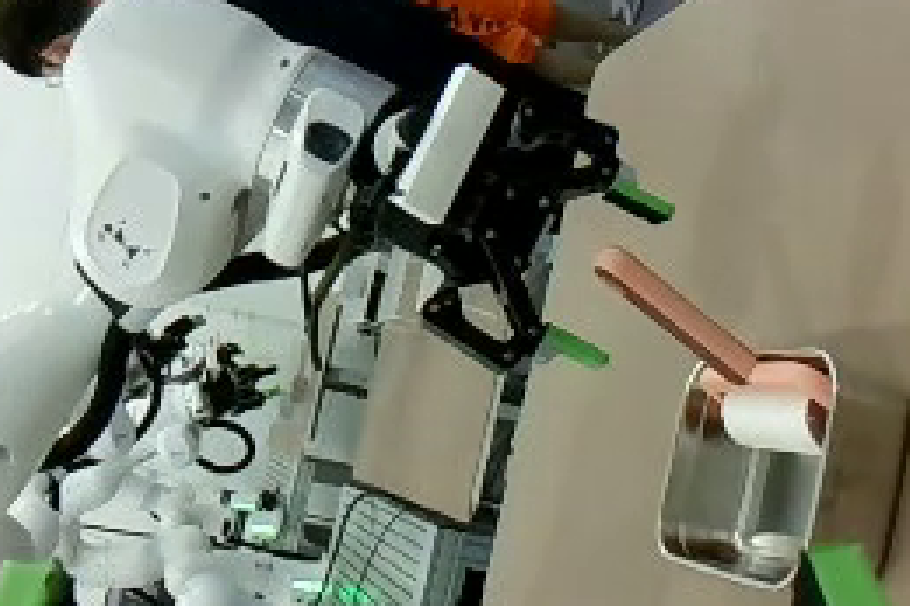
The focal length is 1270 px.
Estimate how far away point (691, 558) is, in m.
0.729
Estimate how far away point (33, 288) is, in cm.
515.5
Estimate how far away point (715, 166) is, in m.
0.963
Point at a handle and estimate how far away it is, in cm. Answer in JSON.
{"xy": [628, 274], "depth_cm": 66.9}
